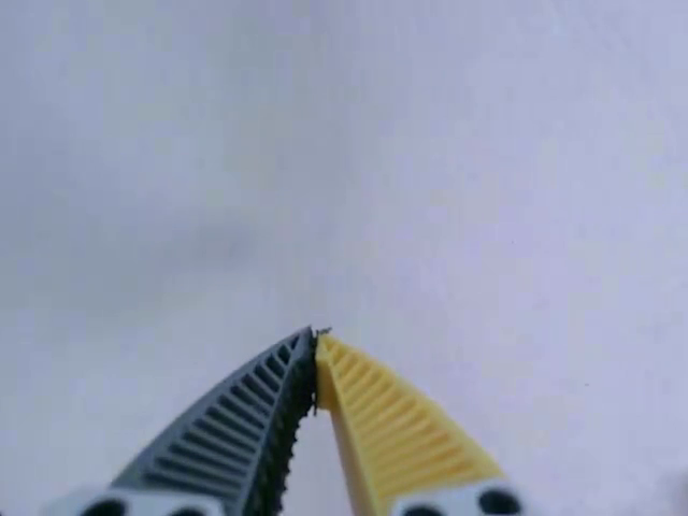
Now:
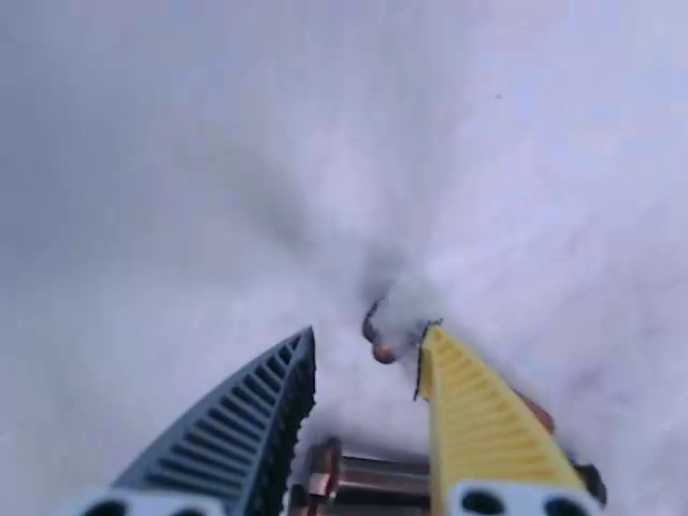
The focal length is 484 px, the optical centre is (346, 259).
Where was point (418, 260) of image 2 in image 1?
out of view
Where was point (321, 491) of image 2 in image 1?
out of view
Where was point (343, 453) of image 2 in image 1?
out of view
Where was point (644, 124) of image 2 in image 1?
out of view
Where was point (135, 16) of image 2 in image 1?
[562, 264]
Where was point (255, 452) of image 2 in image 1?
on the gripper
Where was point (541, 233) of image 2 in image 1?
out of view
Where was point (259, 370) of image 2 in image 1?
on the gripper
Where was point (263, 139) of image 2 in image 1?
[641, 344]
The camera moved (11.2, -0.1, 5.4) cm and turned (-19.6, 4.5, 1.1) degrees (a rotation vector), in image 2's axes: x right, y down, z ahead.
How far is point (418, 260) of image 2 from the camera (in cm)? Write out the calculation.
In image 1: out of view, so can't triangulate
Depth by eye ≈ 13.9 cm
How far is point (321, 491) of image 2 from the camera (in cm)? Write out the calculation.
In image 1: out of view, so can't triangulate
Depth by eye ≈ 16.0 cm
